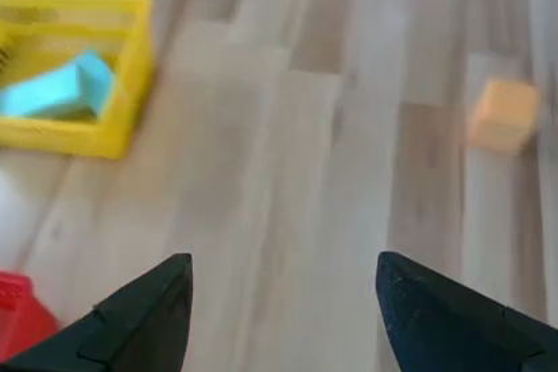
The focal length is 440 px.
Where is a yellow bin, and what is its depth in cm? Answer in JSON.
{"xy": [15, 31], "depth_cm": 34.7}
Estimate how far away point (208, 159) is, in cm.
30.3
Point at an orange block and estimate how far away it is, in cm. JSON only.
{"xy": [504, 120], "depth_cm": 25.6}
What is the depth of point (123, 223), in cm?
29.0
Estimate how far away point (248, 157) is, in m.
0.300
